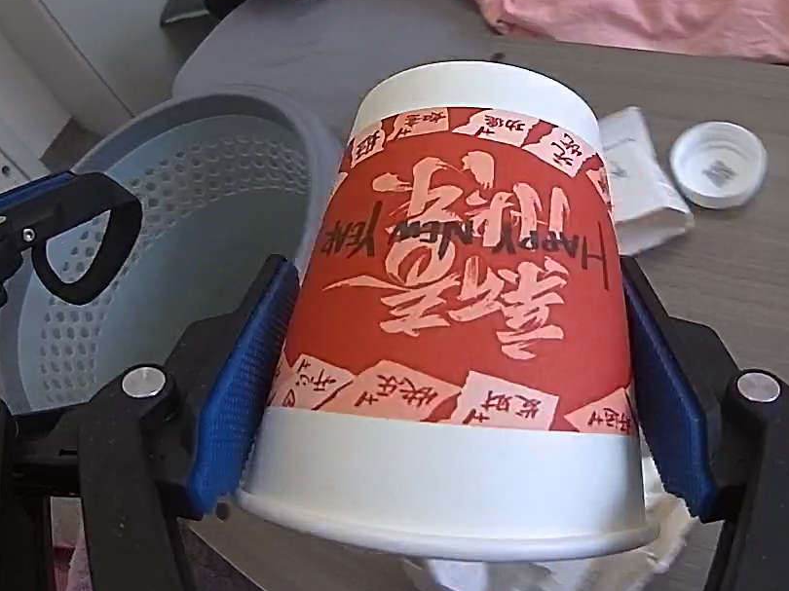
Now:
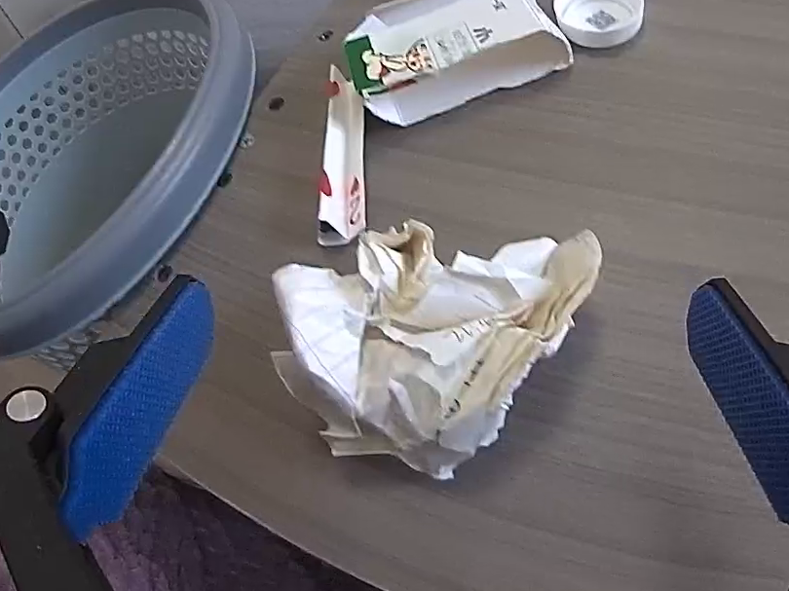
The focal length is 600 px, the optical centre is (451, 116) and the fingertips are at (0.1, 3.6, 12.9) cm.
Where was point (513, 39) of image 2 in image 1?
[635, 216]
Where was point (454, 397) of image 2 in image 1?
out of view
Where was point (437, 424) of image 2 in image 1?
out of view
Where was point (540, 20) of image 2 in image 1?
[661, 190]
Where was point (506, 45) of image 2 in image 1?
[628, 221]
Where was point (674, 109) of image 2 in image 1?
[788, 279]
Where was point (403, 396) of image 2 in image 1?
out of view
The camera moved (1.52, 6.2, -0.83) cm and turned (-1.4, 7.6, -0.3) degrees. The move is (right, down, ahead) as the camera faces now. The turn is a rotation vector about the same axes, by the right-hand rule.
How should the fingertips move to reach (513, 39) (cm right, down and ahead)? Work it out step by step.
Match in image 1: (635, 216)
Lens distortion: small
Without the rotation = (635, 216) rotated by (1.4, -7.6, 0.3) degrees = (550, 199)
Shift in y = 199 - 39 = 160 px
Pixels from centre = 199 - 116 = 83 px
Depth = (focal length * move down - pixels from centre * move ahead) / shift = (600 * 6.2 - 83 * (-0.83)) / 160 = (3720 - (-68.89)) / 160 = 3788.89 / 160 = 23.7 cm
Right of the camera = (x - centre x) * depth / focal length = (513 - 451) * 23.7 / 600 = 2.4 cm
Down from the camera = (y - centre y) * depth / focal length = (39 - 116) * 23.7 / 600 = -3.0 cm
From the fingertips = (right, down, depth) - fingertips = (2.4, -3.0, 23.7) - (0.1, 3.6, 12.9) = (2.3, -6.6, 10.8) cm
Would the fingertips close on that exact spot? no
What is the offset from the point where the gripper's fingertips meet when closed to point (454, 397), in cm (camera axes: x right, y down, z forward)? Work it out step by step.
Match in image 1: out of view, so can't triangulate
Estimated depth: about 13.8 cm
Right of the camera: about 0.1 cm
Down from the camera: about 7.0 cm
From the fingertips = (right, down, depth) - fingertips = (0.1, 7.0, 13.8) - (0.1, 3.6, 12.9) = (0.0, 3.4, 0.9) cm
Would the fingertips close on that exact spot? no
